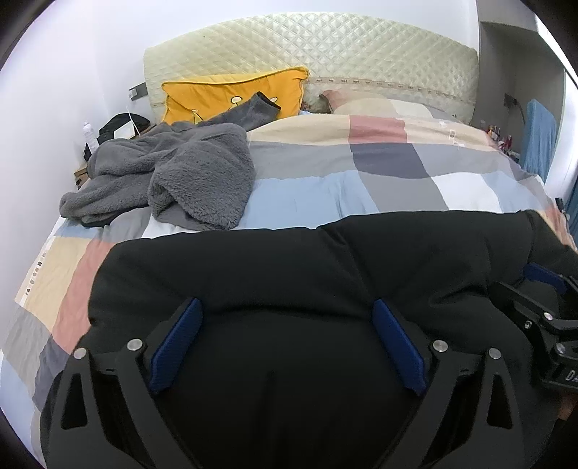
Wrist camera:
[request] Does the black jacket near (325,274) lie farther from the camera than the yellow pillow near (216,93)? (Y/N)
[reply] N
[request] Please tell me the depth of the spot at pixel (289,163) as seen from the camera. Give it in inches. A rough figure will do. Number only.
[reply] 18
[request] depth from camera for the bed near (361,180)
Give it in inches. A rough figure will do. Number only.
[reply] 16
